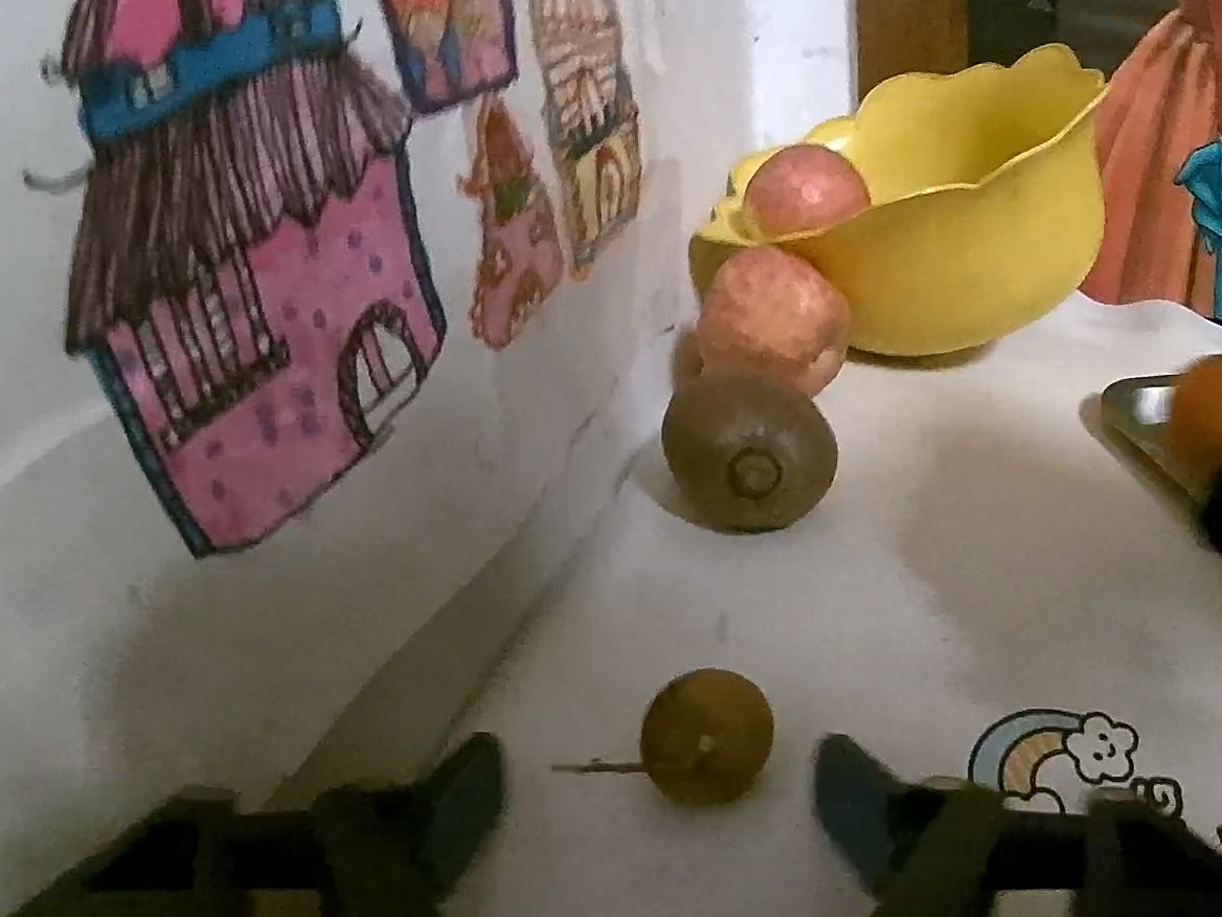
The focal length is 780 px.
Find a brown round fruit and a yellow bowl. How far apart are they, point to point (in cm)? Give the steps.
Brown round fruit: pixel (747, 446), depth ≈ 22.4 cm
Yellow bowl: pixel (979, 228), depth ≈ 26.7 cm
Gap across the image ≈ 14.0 cm
Depth gap = 26.7 − 22.4 = 4.3 cm
Straight-line distance = √(gap across the image² + depth gap²) = √(14.0² + 4.3²) = 14.6 cm
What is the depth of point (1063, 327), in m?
0.403
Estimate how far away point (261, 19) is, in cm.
9.0
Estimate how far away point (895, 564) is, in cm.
23.0
